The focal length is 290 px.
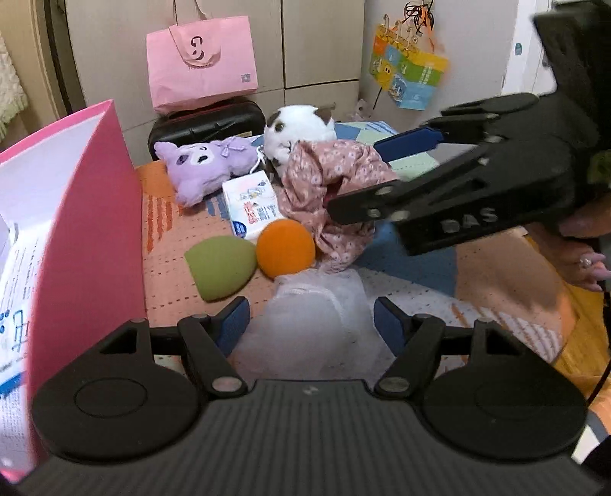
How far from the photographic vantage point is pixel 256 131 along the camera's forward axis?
76.7 centimetres

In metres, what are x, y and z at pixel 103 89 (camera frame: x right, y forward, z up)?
(-0.633, 0.619, 0.453)

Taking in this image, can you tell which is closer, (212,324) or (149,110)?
(212,324)

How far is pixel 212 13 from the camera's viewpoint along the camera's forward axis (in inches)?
24.99

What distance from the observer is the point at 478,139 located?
15.0 cm

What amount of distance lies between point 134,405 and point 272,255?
131 millimetres

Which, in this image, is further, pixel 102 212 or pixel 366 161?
pixel 366 161

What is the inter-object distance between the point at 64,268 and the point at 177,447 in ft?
0.275

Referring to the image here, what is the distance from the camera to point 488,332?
0.076 metres

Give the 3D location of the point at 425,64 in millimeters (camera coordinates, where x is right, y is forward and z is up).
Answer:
(316, 620, 463)

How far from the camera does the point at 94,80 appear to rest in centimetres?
58.3

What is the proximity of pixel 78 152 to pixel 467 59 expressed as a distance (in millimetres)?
831

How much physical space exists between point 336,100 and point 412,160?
0.888 metres

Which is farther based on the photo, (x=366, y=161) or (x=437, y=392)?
(x=366, y=161)

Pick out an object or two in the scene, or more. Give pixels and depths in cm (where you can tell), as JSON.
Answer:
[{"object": "tissue pack", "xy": [253, 208], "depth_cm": 21.7}, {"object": "orange ball", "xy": [286, 248], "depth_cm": 17.2}, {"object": "pink floral cloth", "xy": [332, 182], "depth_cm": 18.6}, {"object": "white filmy cloth", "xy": [309, 319]}, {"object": "colourful bag", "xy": [408, 76], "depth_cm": 66.4}, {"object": "purple plush", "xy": [208, 168], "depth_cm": 24.1}]

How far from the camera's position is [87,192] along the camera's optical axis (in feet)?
0.384

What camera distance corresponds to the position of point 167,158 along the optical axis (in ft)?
0.832

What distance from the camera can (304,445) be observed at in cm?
4.3
